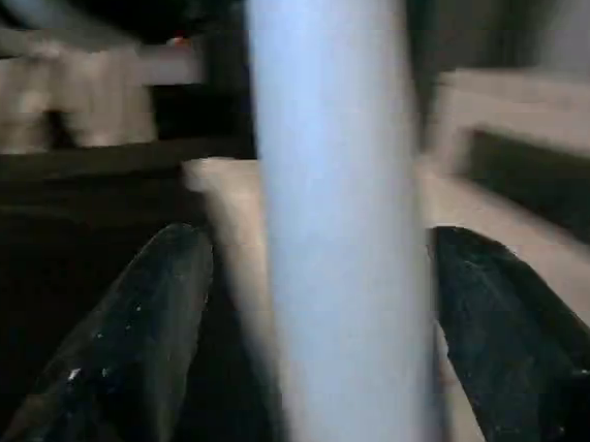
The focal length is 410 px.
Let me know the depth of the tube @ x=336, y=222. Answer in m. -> 0.088
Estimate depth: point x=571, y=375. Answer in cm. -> 5.8
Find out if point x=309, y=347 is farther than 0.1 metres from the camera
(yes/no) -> No.
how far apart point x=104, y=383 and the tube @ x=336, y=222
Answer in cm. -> 5.2
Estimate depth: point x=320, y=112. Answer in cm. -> 9.1
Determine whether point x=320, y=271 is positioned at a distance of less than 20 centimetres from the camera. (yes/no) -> Yes.
